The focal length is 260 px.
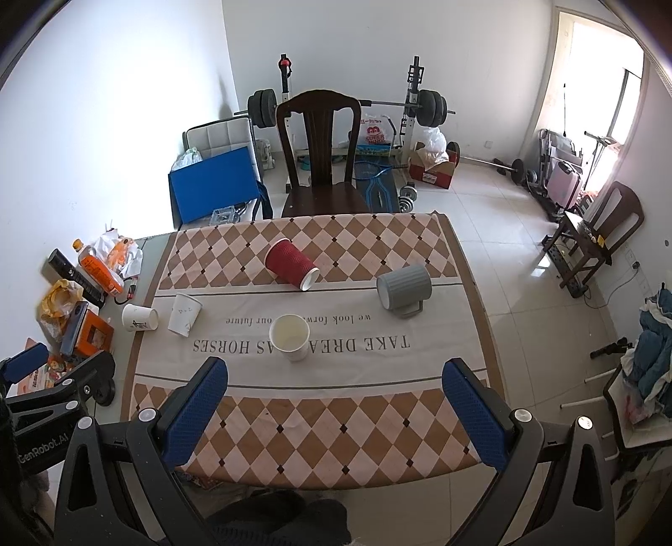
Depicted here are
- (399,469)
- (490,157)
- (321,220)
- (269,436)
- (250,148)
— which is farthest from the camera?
(490,157)

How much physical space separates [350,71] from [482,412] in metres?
2.34

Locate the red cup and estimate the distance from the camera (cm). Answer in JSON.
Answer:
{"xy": [292, 263], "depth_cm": 57.3}

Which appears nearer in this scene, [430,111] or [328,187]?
[328,187]

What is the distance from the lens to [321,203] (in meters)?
1.30

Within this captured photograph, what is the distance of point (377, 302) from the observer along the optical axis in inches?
23.18

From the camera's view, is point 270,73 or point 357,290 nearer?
point 357,290

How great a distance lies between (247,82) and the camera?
5.442 ft

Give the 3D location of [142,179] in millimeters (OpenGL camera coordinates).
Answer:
(-830, 463, -828)

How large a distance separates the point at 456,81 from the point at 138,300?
8.972 feet

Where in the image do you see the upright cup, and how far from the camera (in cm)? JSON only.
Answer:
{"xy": [290, 337], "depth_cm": 48.5}

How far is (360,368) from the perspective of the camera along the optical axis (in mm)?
504

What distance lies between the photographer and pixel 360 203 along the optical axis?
1299 mm

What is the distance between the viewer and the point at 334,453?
0.41m

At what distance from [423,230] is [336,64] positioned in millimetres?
1825

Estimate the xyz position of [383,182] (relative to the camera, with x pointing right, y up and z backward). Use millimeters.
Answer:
(372, 769, -1804)

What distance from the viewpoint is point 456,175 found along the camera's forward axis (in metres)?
2.18

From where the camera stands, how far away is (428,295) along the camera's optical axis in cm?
53.8

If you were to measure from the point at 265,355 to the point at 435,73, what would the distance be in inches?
98.19
